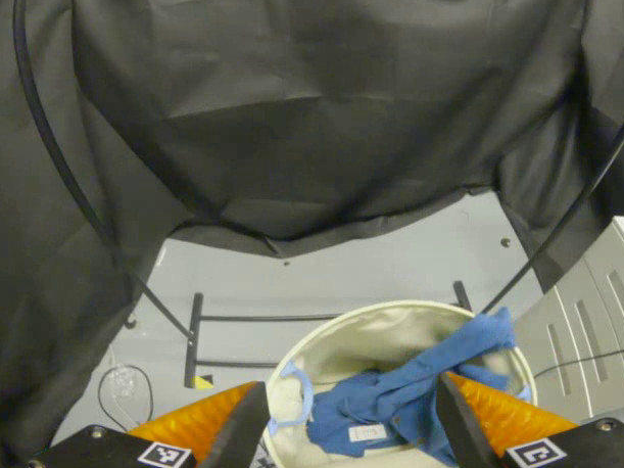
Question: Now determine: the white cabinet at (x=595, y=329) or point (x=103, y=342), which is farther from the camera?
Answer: point (x=103, y=342)

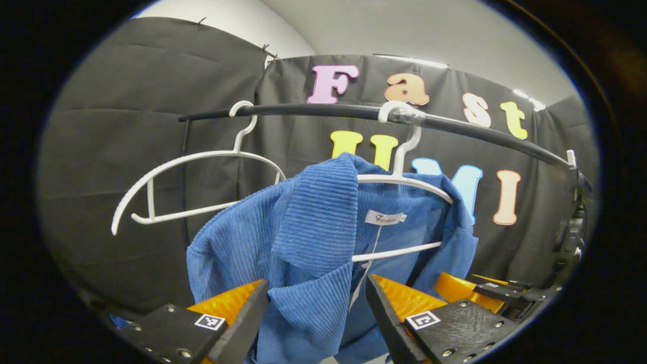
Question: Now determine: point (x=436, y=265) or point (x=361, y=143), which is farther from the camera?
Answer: point (x=361, y=143)

